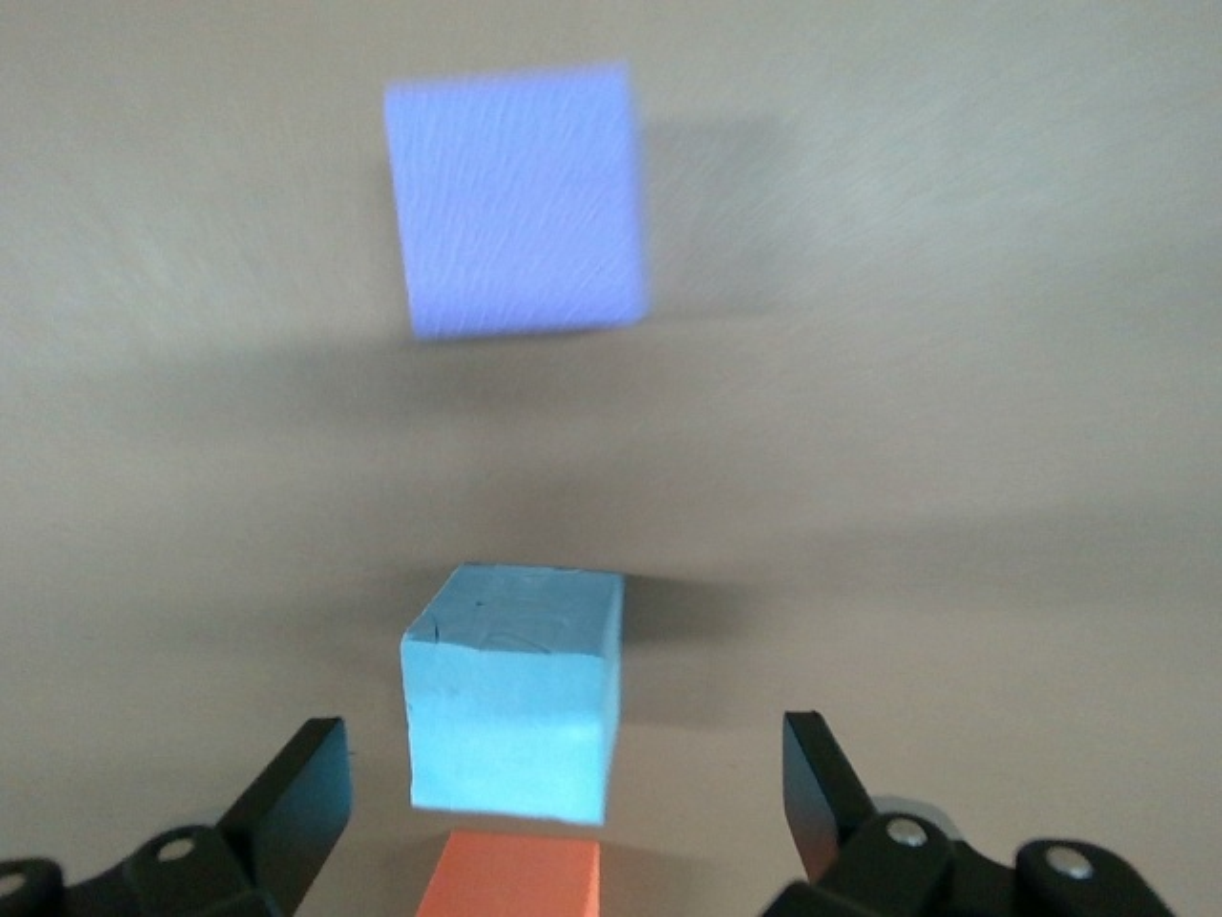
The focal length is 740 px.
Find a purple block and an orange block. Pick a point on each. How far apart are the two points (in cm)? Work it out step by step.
Purple block: at (514, 199), depth ~ 17.9 cm
Orange block: at (506, 879), depth ~ 28.7 cm
Offset across the image ~ 22.8 cm
Depth offset = 28.7 - 17.9 = 10.8 cm
Straight-line distance = sqrt(offset across the image**2 + depth offset**2) = sqrt(22.8**2 + 10.8**2) = 25.2 cm
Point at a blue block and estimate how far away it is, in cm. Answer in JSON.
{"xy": [514, 700], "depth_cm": 21.0}
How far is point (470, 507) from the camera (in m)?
0.269
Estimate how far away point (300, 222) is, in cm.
24.7
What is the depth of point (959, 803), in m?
0.283
